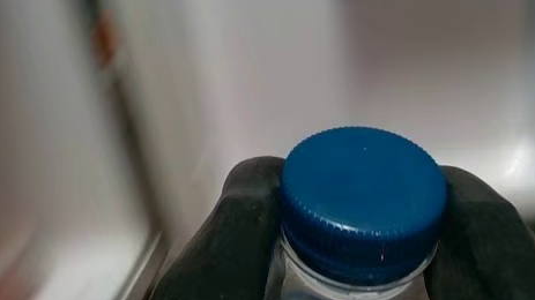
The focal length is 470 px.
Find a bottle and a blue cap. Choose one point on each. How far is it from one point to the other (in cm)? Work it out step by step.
Bottle: pixel (379, 170), depth: about 7.9 cm
Blue cap: pixel (362, 189), depth: about 7.5 cm
Difference across the image: about 0.4 cm
Depth difference = 7.9 - 7.5 = 0.4 cm
Total distance = sqrt(difference across the image^2 + depth difference^2) = sqrt(0.4^2 + 0.4^2) = 0.6 cm
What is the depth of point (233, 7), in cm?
35.8
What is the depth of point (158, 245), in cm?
44.0
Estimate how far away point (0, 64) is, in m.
0.375
